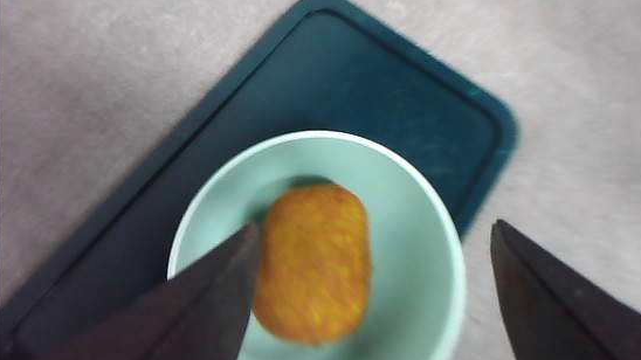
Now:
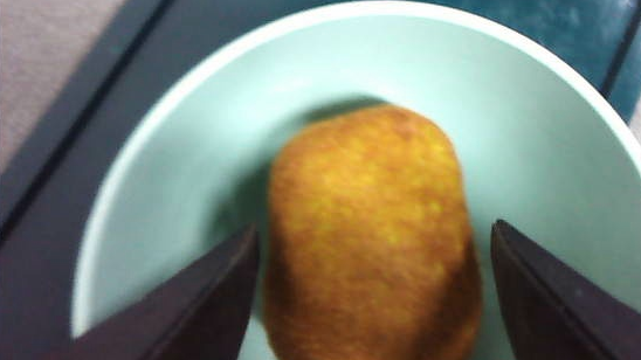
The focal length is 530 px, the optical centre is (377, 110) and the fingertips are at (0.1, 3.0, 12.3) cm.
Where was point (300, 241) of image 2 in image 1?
[277, 246]
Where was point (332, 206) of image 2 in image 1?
[296, 229]
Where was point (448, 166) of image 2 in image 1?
[359, 219]
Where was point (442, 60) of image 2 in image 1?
[365, 164]
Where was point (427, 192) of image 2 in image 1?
[345, 230]
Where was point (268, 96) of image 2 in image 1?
[272, 171]
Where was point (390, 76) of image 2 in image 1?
[337, 170]
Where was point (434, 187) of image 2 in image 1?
[350, 228]
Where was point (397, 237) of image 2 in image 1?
[326, 250]
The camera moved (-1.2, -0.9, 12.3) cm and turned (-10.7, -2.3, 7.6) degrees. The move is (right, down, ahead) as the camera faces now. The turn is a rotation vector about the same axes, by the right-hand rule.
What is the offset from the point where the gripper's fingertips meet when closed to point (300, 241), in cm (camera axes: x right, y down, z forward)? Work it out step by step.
In image 1: (277, 246)
Lens distortion: small
Without the rotation = (277, 246) rotated by (10.7, 2.3, -7.6) degrees = (313, 154)
Disparity in y = 154 - 241 = -87 px
Pixels from centre = 154 - 110 = 44 px
Depth = (focal length · move down - pixels from centre · move ahead) / disparity = (530 · (-0.9) - 44 · 12.3) / (-87) = (-477 - 541.2) / (-87) = -1018.2 / (-87) = 11.7 cm
Right of the camera = (x - centre x) · depth / focal length = (300 - 377) · 11.7 / 530 = -1.7 cm
Down from the camera = (y - centre y) · depth / focal length = (241 - 110) · 11.7 / 530 = 2.9 cm
Offset = (right, down, depth) - fingertips = (-1.7, 2.9, 11.7) - (0.1, 3.0, 12.3) = (-1.8, -0.1, -0.6) cm
Would closing now pinch that exact spot? yes
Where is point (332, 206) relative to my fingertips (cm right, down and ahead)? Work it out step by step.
In image 1: (296, 229)
Lens distortion: small
Without the rotation = (296, 229) rotated by (10.7, 2.3, -7.6) degrees = (329, 136)
Disparity in y = 136 - 206 = -70 px
Pixels from centre = 136 - 110 = 26 px
Depth = (focal length · move down - pixels from centre · move ahead) / disparity = (530 · (-0.9) - 26 · 12.3) / (-70) = (-477 - 319.8) / (-70) = -796.8 / (-70) = 11.4 cm
Right of the camera = (x - centre x) · depth / focal length = (332 - 377) · 11.4 / 530 = -1.0 cm
Down from the camera = (y - centre y) · depth / focal length = (206 - 110) · 11.4 / 530 = 2.1 cm
Offset = (right, down, depth) - fingertips = (-1.0, 2.1, 11.4) - (0.1, 3.0, 12.3) = (-1.1, -0.9, -0.9) cm
Would closing now pinch that exact spot? maybe
